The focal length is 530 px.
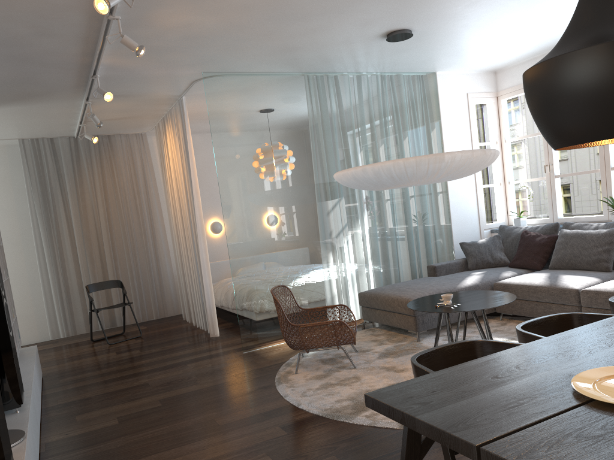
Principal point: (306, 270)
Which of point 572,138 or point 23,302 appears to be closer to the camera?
point 572,138

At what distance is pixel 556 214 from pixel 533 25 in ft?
7.34

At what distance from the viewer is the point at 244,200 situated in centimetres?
534

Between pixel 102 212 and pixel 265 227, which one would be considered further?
pixel 102 212

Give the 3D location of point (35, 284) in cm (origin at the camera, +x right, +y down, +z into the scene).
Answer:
(-383, 21, 748)

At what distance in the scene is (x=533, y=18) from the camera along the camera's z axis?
187 inches

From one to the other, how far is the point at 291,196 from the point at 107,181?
337 centimetres

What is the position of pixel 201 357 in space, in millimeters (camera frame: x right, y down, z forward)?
(-1084, 902, 5429)

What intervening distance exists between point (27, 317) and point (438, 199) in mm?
5820

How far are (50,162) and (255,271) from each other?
12.3 feet

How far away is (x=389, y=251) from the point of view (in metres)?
6.13

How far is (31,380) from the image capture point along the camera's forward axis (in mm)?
4066

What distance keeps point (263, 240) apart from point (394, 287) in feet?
4.78

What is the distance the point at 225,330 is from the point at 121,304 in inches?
59.2

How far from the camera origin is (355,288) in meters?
5.95

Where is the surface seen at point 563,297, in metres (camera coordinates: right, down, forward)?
(2.21, 0.24, 4.56)

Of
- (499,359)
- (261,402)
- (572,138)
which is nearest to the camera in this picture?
(572,138)

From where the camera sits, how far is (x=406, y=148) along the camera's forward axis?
20.3ft

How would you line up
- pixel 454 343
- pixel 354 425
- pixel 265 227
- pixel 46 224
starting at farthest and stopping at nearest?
pixel 46 224
pixel 265 227
pixel 354 425
pixel 454 343

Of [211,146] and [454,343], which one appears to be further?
[211,146]

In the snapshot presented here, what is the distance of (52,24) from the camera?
11.6ft

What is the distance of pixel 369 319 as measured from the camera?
5.62 metres

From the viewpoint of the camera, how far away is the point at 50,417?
13.6ft
